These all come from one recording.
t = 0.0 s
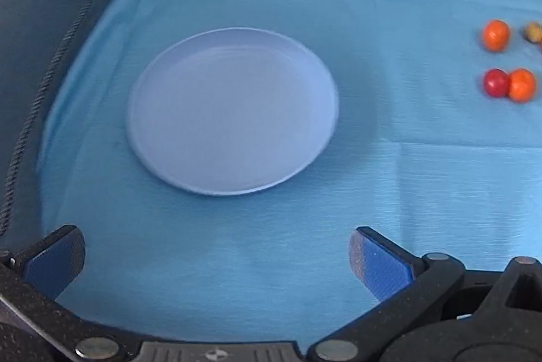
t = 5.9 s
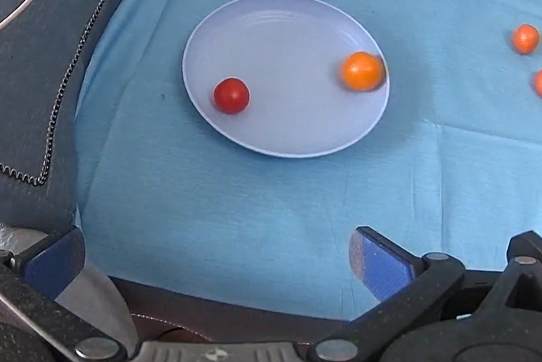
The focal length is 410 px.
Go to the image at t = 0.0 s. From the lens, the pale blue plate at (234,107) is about 39.5 cm away.
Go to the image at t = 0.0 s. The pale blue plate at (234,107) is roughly 19.7 cm across.
